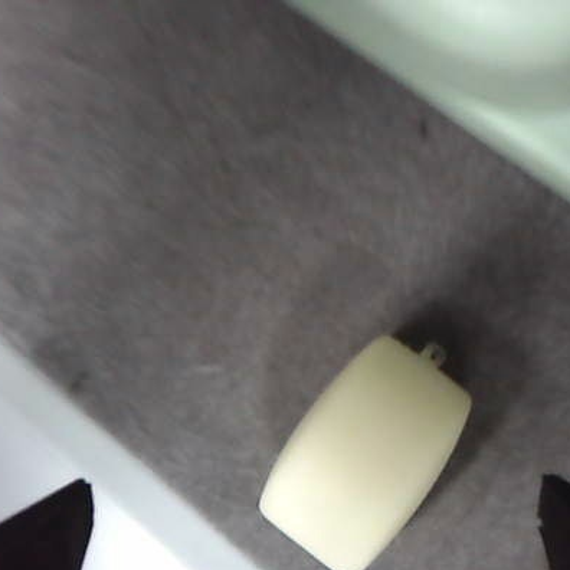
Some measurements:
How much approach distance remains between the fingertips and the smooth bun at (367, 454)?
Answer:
about 3.6 cm
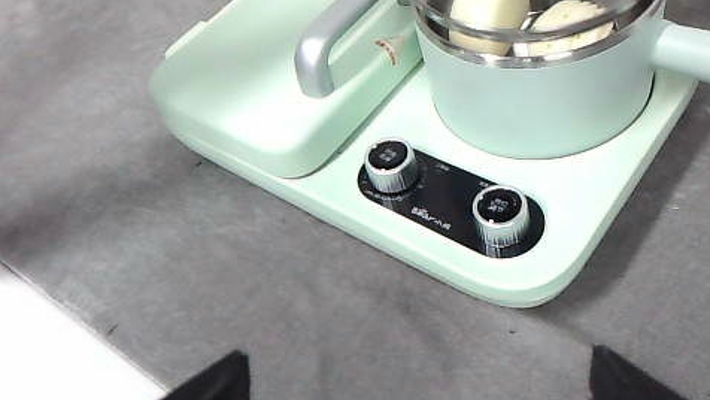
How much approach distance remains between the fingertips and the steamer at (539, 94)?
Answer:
about 29.0 cm
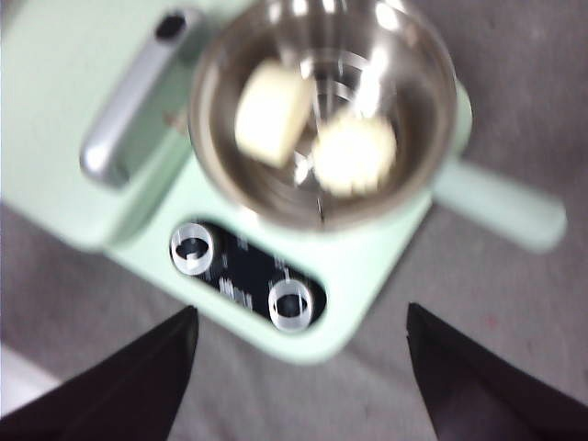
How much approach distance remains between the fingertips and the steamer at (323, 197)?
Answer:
about 14.6 cm
